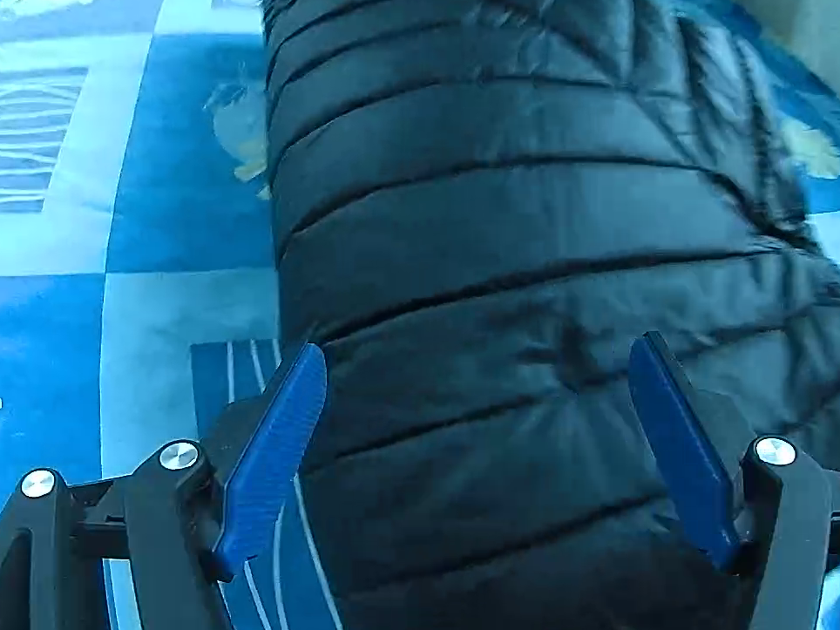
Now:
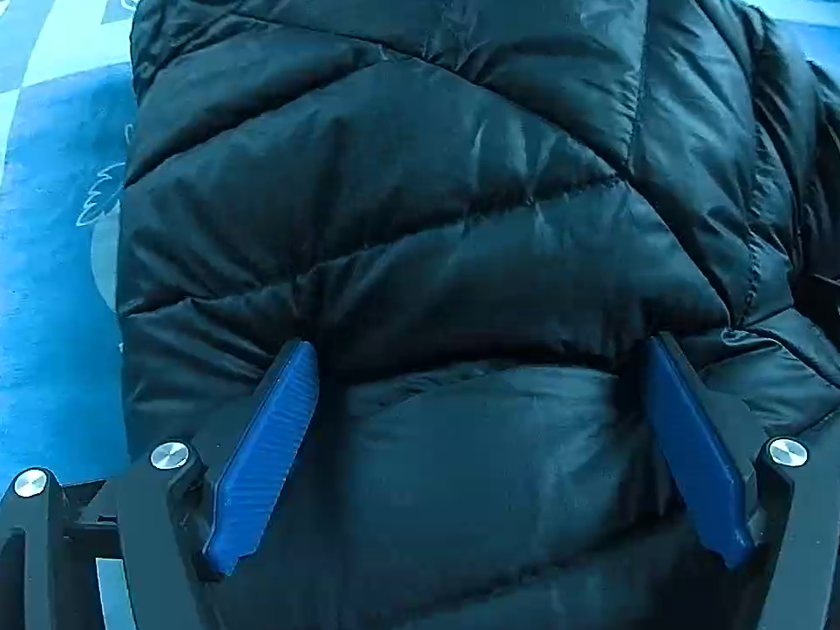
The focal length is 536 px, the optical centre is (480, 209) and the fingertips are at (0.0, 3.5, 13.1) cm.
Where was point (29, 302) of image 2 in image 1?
[163, 144]
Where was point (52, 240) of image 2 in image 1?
[183, 114]
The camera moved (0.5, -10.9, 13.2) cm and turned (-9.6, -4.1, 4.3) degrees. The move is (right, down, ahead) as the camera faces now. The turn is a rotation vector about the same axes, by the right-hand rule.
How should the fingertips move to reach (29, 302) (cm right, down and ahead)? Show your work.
In image 1: (163, 144)
Lens distortion: too large to triangulate
Estimated depth: about 14.9 cm
Right of the camera: about -17.4 cm
Down from the camera: about 3.6 cm
From the fingertips = (right, down, depth) - fingertips = (-17.4, 3.6, 14.9) - (0.0, 3.5, 13.1) = (-17.4, 0.1, 1.8) cm
Between the fingers? no
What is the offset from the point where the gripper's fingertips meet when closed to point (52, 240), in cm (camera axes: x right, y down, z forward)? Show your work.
In image 1: (183, 114)
Lens distortion: too large to triangulate
Estimated depth: about 16.5 cm
Right of the camera: about -17.3 cm
Down from the camera: about 1.3 cm
From the fingertips = (right, down, depth) - fingertips = (-17.3, 1.3, 16.5) - (0.0, 3.5, 13.1) = (-17.3, -2.2, 3.4) cm
Between the fingers? no
